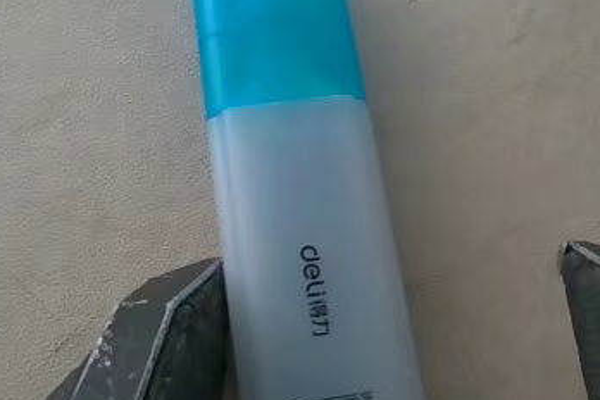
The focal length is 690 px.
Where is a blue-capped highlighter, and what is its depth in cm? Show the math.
Pixel: (302, 297)
Edge pixels: (225, 281), (397, 261)
Size in the image = √((397 - 225)² + (281 - 261)²) = 173 px
Physical size ≈ 2.4 cm
Distance = focal length · physical size / size in the image = 690 · 2.4 / 173 = 9.6 cm
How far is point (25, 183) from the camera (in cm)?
10.8
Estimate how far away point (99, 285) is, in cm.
10.5
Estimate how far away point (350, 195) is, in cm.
9.6
